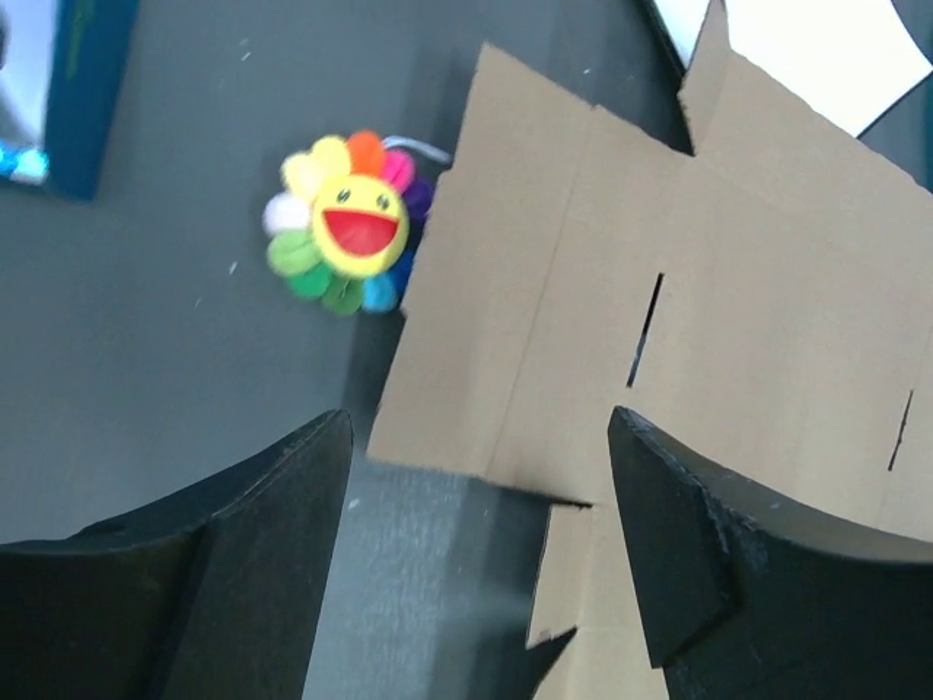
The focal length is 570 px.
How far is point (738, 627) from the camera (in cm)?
7.5
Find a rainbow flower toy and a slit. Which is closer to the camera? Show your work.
Rainbow flower toy: at (347, 207), depth ≈ 21.8 cm
Slit: at (652, 305), depth ≈ 27.6 cm
Comparison: 21.8 < 27.6
Closer to the camera: rainbow flower toy
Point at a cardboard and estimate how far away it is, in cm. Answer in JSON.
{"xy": [773, 251], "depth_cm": 31.6}
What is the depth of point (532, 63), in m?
0.28
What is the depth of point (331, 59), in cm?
23.6
